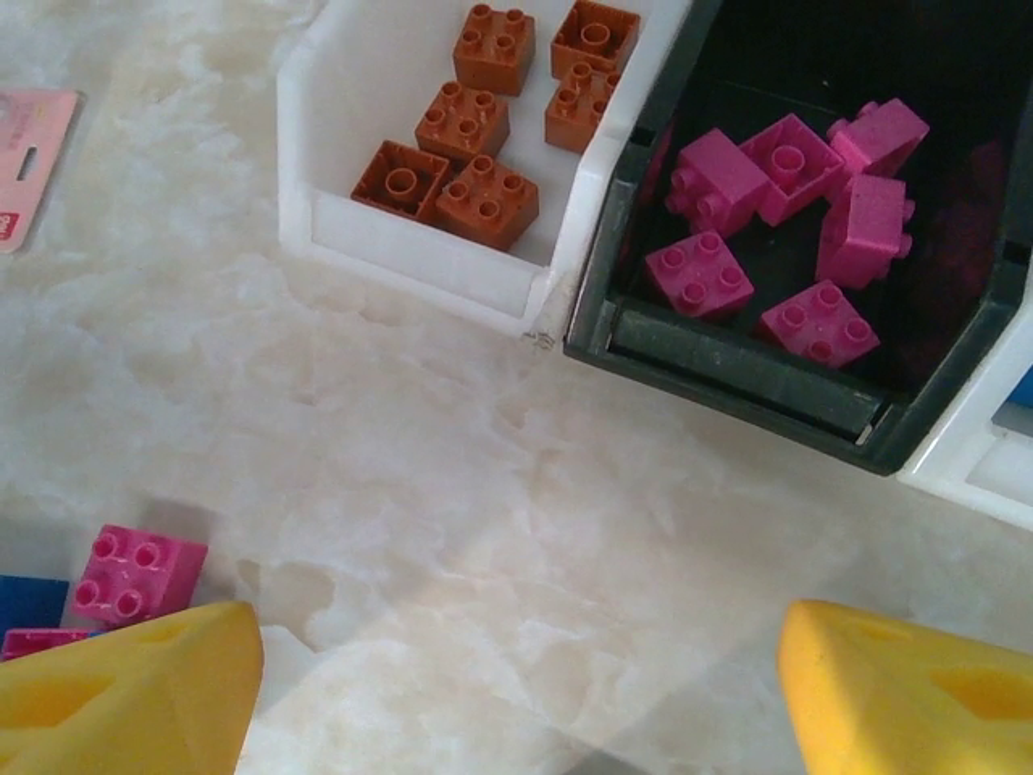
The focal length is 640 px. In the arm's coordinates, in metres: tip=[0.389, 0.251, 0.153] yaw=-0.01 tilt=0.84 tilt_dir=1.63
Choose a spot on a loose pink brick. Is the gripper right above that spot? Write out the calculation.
Loose pink brick: pixel (138, 573)
Going straight down, the gripper lands at: (548, 644)
Error right in the picture ≈ -0.143 m
Error up in the picture ≈ 0.024 m
Picture right, in the arm's axes = (cos(yaw), sin(yaw)) = (cos(-0.01), sin(-0.01)) = (1.000, -0.010)
Picture up, in the arm's axes = (-sin(yaw), cos(yaw)) = (0.010, 1.000)
Move = error right · picture right + error up · picture up = -0.143 · (1.000, -0.010) + 0.024 · (0.010, 1.000) = (-0.143, 0.025) m
Target = tip + move = (0.389, 0.251) + (-0.143, 0.025) = (0.246, 0.276) m
Distance to move = √((-0.143)² + 0.025²) = 0.145 m
Lined up (within 0.02 m)? 0.145 ≥ 0.02, so no
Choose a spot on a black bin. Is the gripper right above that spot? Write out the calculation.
Black bin: pixel (727, 362)
Going straight down, the gripper lands at: (548, 644)
Error right in the picture ≈ 0.064 m
Error up in the picture ≈ 0.088 m
Picture right, in the arm's axes = (cos(yaw), sin(yaw)) = (cos(-0.01), sin(-0.01)) = (1.000, -0.010)
Picture up, in the arm's axes = (-sin(yaw), cos(yaw)) = (0.010, 1.000)
Move = error right · picture right + error up · picture up = 0.064 · (1.000, -0.010) + 0.088 · (0.010, 1.000) = (0.065, 0.087) m
Target = tip + move = (0.389, 0.251) + (0.065, 0.087) = (0.454, 0.338) m
Distance to move = √(0.065² + 0.087²) = 0.109 m
Lined up (within 0.02 m)? 0.109 ≥ 0.02, so no
